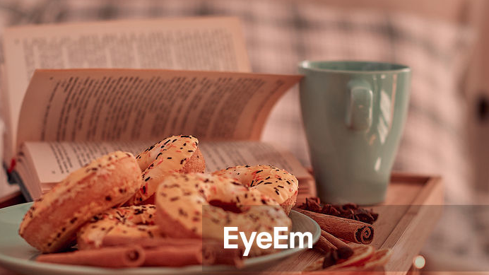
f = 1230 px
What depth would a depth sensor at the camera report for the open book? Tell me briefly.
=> 90.0 centimetres.
